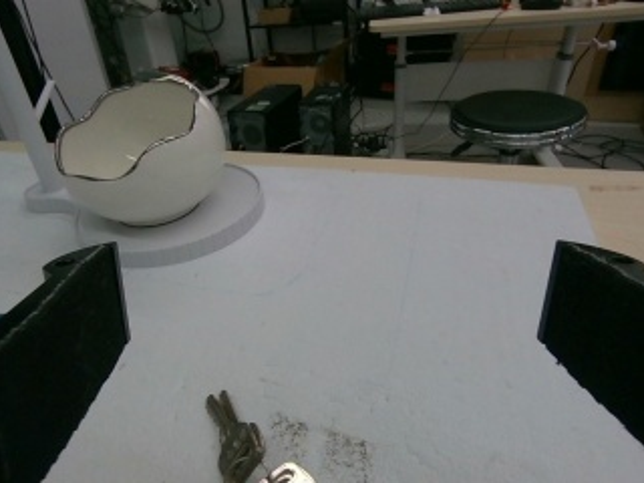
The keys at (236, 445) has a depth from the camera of 8 in.
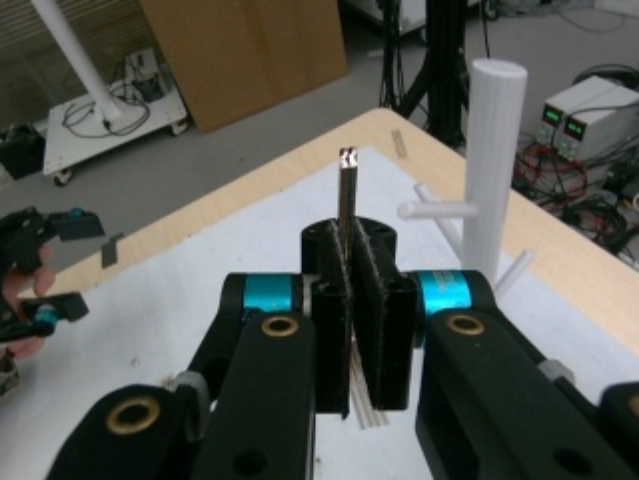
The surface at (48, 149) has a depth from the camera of 78 in.
